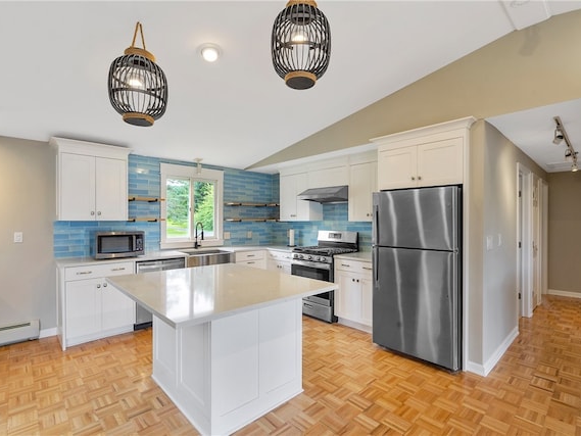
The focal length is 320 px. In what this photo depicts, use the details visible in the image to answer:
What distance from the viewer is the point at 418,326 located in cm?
288

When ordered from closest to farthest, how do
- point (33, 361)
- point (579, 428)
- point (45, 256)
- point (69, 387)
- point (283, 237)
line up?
point (579, 428) → point (69, 387) → point (33, 361) → point (45, 256) → point (283, 237)

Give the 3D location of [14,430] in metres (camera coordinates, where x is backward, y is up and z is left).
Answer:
(-2.09, -1.36, 1.76)

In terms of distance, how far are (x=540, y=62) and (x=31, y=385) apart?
469 centimetres

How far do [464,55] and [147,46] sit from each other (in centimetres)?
255

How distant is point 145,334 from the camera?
3.76 m

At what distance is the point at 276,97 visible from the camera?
3130 millimetres

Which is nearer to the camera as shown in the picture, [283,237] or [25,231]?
[25,231]

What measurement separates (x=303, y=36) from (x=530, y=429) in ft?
8.65

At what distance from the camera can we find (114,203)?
3.86m

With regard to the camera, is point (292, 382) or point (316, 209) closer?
point (292, 382)

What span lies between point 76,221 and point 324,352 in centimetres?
315

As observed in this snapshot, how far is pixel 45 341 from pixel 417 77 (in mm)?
4774

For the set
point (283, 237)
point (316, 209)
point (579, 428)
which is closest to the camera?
point (579, 428)

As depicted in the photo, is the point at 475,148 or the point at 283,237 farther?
the point at 283,237

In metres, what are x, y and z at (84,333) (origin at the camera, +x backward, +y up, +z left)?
(-3.46, -1.23, 2.20)

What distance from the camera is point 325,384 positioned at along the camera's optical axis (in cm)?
254

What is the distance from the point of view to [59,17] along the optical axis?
1969 mm

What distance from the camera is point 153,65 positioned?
151 cm

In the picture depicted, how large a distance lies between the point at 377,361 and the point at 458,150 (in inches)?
80.9

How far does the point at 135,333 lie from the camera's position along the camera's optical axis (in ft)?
12.5

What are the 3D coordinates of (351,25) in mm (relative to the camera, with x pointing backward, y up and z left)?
(-2248, 1377, -440)

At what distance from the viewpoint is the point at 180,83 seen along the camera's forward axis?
2775mm
